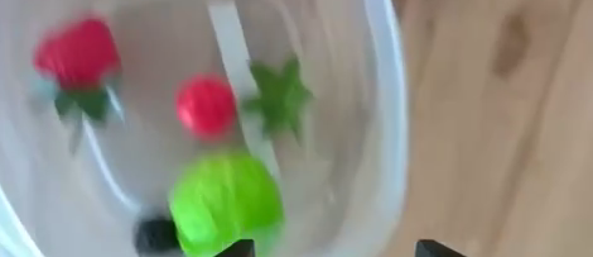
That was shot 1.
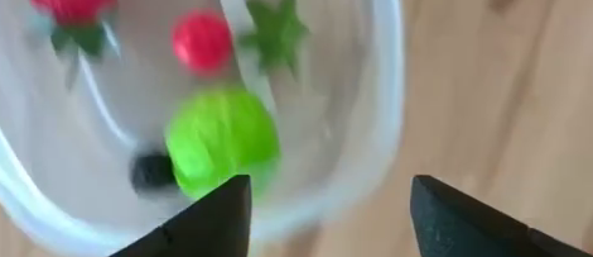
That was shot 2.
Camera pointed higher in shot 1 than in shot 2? yes
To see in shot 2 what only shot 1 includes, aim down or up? up
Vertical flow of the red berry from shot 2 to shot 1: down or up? down
